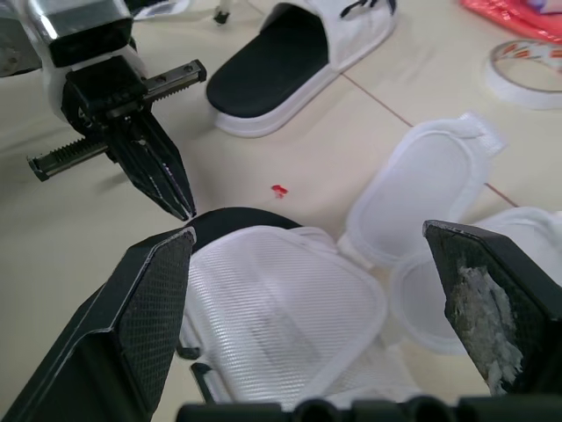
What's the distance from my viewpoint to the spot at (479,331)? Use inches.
3.0

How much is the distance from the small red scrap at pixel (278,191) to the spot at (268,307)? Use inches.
4.6

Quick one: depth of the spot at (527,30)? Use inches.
13.3

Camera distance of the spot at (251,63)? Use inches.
12.1

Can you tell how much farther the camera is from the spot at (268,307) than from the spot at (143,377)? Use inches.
3.5

